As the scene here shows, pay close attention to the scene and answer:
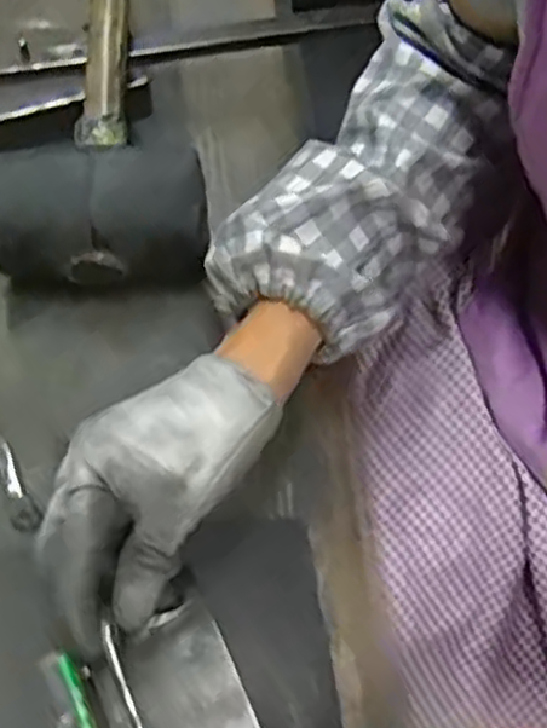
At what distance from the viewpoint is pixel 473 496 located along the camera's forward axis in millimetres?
471

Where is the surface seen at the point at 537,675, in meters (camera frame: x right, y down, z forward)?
(0.154, 0.183, 0.483)

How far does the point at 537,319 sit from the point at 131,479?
247 mm

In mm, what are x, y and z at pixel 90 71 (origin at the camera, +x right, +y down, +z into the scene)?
(-109, -171, 488)

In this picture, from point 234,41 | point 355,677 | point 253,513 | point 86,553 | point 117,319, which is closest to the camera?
point 86,553

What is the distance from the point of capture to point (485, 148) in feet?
1.398

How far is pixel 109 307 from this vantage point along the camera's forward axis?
47.2cm

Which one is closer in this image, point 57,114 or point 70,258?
point 70,258

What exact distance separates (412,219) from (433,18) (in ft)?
0.331

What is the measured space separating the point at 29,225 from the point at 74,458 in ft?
0.465

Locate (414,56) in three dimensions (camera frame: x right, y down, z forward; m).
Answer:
(0.067, -0.148, 0.411)

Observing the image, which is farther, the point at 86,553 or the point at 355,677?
the point at 355,677

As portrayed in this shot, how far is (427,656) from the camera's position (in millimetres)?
468

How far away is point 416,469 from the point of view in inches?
18.85

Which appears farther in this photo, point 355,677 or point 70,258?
point 70,258

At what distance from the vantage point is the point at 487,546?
1.546 feet

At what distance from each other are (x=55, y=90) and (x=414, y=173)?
0.243 m

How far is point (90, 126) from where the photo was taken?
0.467m

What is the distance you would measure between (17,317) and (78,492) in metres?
0.178

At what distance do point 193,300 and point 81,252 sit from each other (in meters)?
0.071

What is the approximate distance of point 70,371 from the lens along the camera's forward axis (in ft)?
1.481

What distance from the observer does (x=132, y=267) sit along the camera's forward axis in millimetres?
437

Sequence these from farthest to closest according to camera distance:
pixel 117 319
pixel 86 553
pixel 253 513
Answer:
pixel 117 319
pixel 253 513
pixel 86 553
